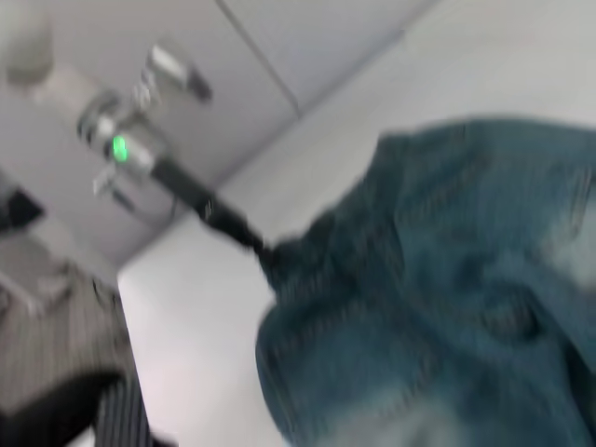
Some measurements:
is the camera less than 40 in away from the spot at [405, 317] yep
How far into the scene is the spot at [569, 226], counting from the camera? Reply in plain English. The camera is separated from the spot at [569, 226] by 15.4 in.
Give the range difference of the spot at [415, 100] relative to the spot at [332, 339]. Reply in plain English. The range offset of the spot at [415, 100] beyond the spot at [332, 339] is 9.6 in.
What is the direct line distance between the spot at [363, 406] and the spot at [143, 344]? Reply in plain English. The real-world distance between the spot at [363, 406] and the spot at [143, 344] is approximately 13.6 in.
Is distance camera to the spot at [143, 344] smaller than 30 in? yep
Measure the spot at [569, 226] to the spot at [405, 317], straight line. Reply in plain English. Measured in 3D, the distance from the spot at [569, 226] to the spot at [405, 317] is 5.2 in.
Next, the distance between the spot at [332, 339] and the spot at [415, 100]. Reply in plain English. The spot at [415, 100] lies at a distance from the spot at [332, 339] of about 14.4 in.
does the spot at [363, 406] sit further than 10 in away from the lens yep
